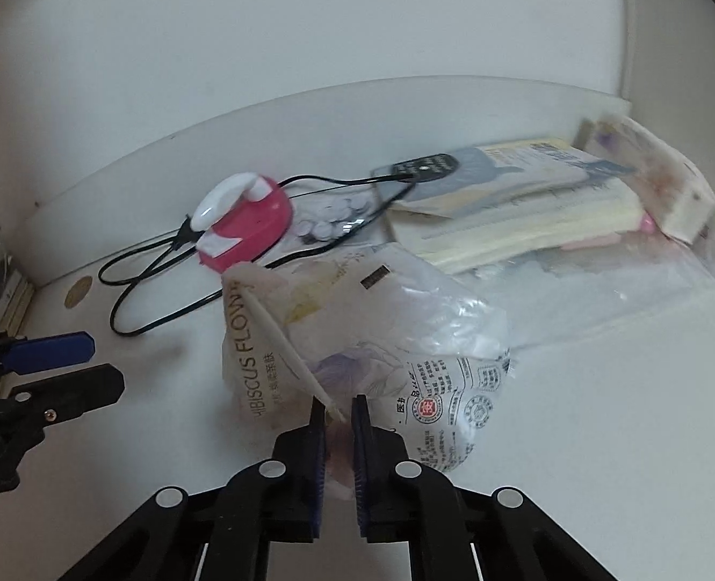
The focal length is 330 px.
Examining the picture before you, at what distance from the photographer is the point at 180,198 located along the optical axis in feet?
0.948

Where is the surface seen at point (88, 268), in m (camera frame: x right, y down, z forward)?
(-0.332, -0.037, 0.313)

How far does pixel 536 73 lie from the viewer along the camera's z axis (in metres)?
0.247

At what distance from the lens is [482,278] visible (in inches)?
8.47

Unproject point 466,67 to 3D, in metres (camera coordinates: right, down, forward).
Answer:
(0.104, -0.209, 0.246)

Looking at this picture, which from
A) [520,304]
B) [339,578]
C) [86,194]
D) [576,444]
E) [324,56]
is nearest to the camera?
[339,578]

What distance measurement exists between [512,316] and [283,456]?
16.9 centimetres

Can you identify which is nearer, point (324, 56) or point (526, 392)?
point (526, 392)

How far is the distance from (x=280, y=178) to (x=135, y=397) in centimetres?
22.7

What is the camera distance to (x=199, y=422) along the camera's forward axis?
179 mm

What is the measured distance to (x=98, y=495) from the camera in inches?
5.67

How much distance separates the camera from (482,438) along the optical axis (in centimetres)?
15.5

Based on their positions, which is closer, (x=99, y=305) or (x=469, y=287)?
(x=469, y=287)

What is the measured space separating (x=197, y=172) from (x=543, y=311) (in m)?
0.311

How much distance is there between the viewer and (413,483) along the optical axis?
0.069 metres

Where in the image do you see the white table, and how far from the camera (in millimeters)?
(577, 442), 142 millimeters

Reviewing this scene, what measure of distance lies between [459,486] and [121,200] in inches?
14.95

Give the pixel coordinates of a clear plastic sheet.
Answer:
(630, 292)

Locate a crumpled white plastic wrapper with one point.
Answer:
(362,335)

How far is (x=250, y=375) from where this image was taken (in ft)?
0.431
